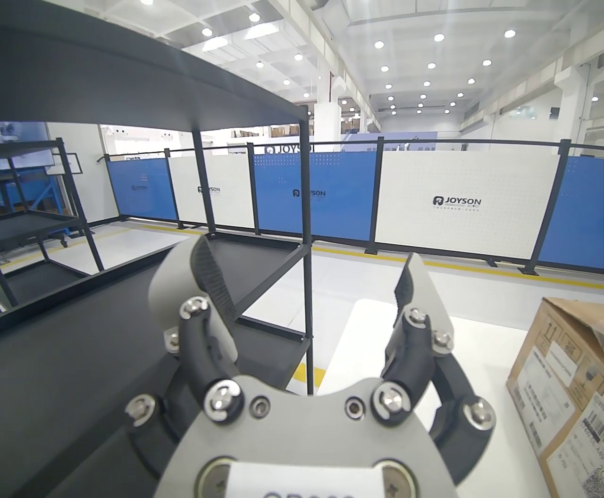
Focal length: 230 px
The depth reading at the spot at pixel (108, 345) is 0.29 metres.
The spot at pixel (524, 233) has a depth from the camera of 1.98 metres.
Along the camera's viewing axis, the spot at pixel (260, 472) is 0.05 metres out.
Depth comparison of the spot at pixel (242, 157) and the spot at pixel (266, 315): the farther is the spot at pixel (242, 157).
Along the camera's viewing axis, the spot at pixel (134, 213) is 3.78 metres out.
